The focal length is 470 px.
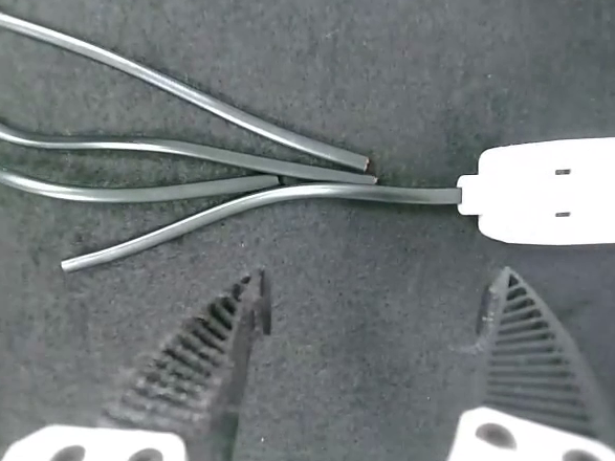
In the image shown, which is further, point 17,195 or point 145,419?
point 17,195

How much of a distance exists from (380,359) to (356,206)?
2.00 inches

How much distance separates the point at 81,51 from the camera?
152mm

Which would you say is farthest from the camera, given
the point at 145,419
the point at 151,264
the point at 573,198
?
the point at 151,264

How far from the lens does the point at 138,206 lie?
157 millimetres

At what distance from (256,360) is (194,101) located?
88 mm

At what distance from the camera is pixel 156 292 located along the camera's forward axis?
0.160 meters

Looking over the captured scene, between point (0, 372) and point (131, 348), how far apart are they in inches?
1.93

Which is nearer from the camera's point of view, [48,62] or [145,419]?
[145,419]

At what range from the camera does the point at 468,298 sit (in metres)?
0.153

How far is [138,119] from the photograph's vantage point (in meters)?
0.154

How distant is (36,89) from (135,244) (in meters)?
0.060

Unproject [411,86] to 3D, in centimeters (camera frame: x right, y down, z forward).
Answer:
(3.2, -4.5, 14.6)

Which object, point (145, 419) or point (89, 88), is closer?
point (145, 419)

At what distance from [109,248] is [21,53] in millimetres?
69

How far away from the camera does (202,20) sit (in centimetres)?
14.8

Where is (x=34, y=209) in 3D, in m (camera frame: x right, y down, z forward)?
(-0.092, -0.007, 0.160)

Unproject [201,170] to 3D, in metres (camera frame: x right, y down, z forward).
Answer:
(-0.034, -0.020, 0.154)

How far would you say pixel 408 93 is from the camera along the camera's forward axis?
0.147 meters

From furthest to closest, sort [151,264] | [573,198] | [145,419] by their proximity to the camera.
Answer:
1. [151,264]
2. [573,198]
3. [145,419]

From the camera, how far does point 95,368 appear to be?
16.5cm

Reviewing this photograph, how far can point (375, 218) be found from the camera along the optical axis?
0.152 meters

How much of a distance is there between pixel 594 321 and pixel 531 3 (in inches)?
3.91
